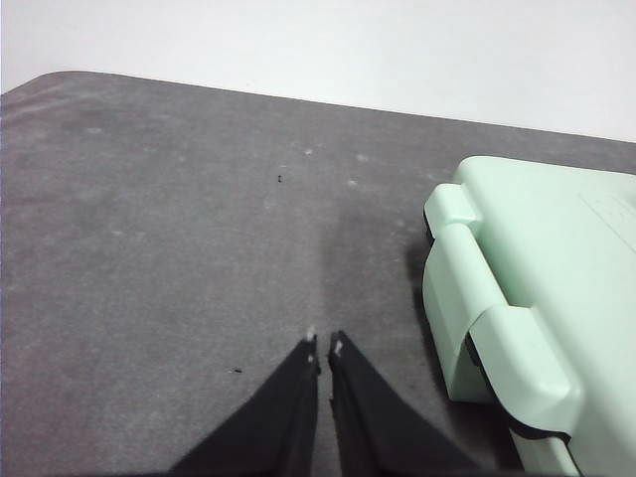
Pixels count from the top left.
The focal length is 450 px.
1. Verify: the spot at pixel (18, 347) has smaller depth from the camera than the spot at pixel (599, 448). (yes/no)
No.
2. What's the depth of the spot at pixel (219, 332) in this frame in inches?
10.9 inches.
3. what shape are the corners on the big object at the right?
smooth and rounded
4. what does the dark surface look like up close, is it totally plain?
not quite, it's mottled with a few small dark specks and faint lighter spots.
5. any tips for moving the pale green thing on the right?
it looks bulky, so get a secure hold on it and move it slowly.
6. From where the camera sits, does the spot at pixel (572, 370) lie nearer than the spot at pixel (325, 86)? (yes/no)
Yes.
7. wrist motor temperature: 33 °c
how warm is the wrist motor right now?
the wrist motor is reading 33 °c.
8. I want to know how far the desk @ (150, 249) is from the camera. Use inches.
13.2 inches.
